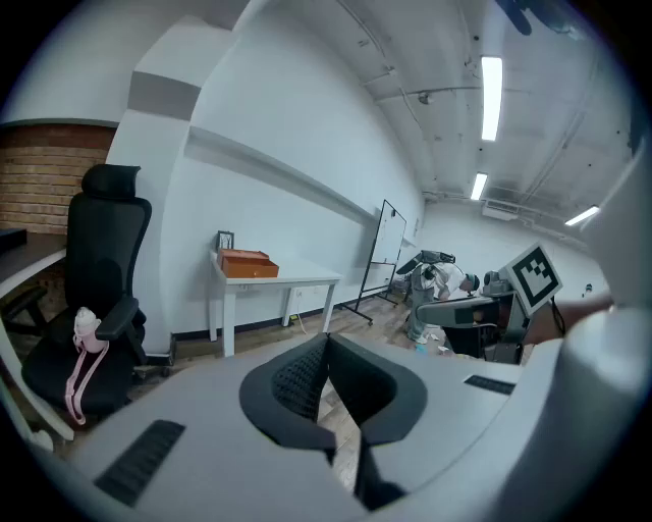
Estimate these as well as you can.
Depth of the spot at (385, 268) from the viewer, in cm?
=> Maybe 347.1 centimeters.
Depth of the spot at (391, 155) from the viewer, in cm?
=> Maybe 232.1 centimeters.
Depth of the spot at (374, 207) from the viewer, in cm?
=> Maybe 225.8 centimeters.
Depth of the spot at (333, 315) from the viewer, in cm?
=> Maybe 221.5 centimeters.
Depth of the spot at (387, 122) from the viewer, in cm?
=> Maybe 201.1 centimeters.
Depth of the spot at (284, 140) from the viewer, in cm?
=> Maybe 103.4 centimeters.
